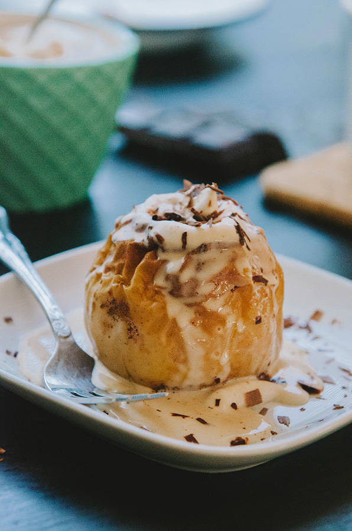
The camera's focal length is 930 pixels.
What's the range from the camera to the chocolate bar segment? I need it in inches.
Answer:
19.9
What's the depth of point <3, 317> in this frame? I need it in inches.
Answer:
12.9
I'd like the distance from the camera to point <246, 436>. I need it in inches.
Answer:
10.9
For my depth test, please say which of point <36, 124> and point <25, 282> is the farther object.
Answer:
point <36, 124>
